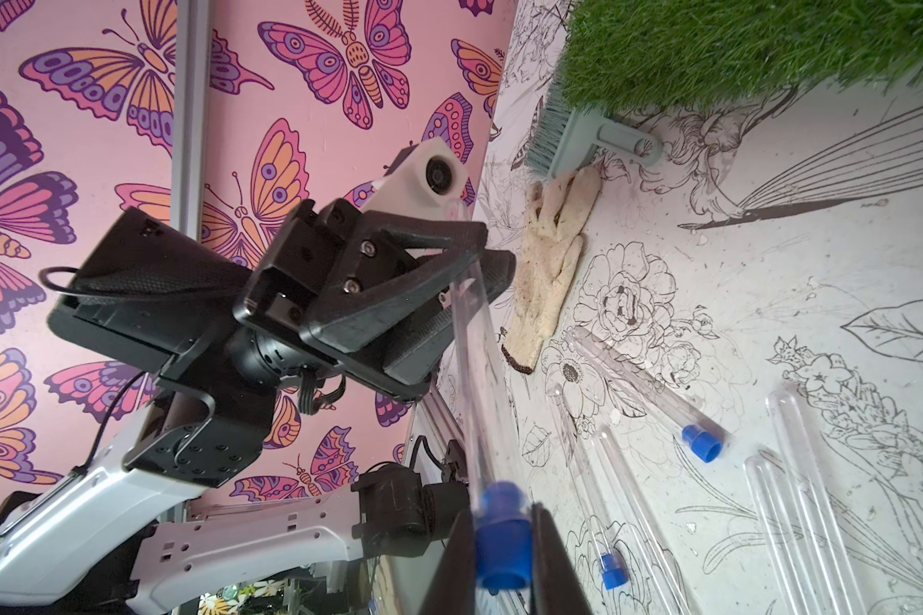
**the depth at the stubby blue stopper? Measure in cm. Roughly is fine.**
8 cm.

